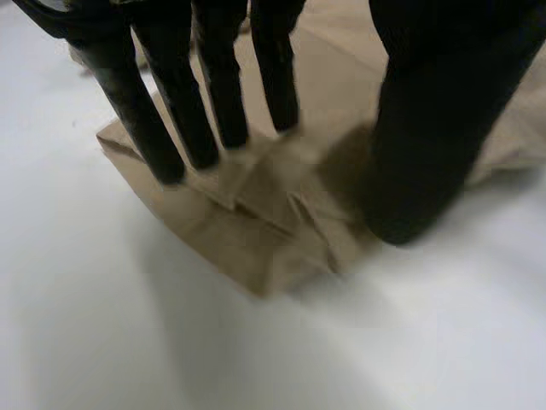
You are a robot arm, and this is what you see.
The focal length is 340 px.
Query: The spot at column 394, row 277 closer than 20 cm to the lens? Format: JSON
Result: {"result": true}
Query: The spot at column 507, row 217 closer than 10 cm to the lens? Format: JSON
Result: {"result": false}
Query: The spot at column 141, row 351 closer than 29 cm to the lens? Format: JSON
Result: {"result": true}
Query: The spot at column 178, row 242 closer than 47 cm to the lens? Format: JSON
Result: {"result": true}
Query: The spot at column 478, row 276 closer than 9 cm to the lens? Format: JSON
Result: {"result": false}
